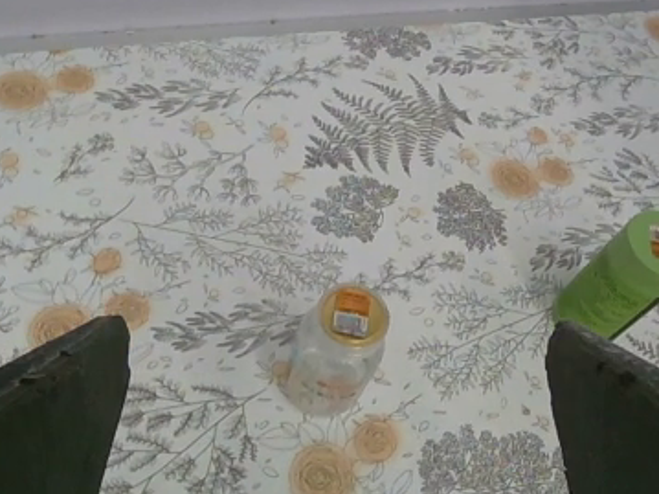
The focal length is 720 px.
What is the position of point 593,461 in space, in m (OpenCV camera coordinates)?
(0.045, 0.036, 0.120)

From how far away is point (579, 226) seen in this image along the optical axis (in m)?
0.565

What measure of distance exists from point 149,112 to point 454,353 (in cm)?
28.9

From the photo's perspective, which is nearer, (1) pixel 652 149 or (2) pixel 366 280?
(2) pixel 366 280

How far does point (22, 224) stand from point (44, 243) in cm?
2.1

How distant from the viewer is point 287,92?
0.584 meters

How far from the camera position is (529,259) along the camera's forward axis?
1.770 ft

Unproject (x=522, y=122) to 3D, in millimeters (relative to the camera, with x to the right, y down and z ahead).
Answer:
(167, -108, 616)

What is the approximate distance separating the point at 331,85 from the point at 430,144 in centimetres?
9.7

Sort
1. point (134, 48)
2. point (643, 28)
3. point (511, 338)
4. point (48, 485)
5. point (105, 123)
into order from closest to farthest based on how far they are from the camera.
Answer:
point (48, 485) < point (511, 338) < point (105, 123) < point (134, 48) < point (643, 28)

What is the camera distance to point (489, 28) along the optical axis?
26.56 inches

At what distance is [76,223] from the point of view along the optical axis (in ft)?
1.596

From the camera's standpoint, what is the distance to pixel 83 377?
0.125 meters

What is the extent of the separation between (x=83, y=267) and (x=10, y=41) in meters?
0.214

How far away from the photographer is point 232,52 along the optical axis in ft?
1.956

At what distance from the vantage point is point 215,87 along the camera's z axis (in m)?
0.573

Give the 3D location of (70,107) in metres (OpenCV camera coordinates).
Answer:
(-0.194, -0.105, 0.537)

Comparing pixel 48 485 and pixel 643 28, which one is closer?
pixel 48 485

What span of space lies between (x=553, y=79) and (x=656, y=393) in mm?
601

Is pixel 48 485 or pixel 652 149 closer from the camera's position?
pixel 48 485

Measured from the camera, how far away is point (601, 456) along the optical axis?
117 mm

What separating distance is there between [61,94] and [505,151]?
13.97 inches

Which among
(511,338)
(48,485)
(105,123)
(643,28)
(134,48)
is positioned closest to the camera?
(48,485)
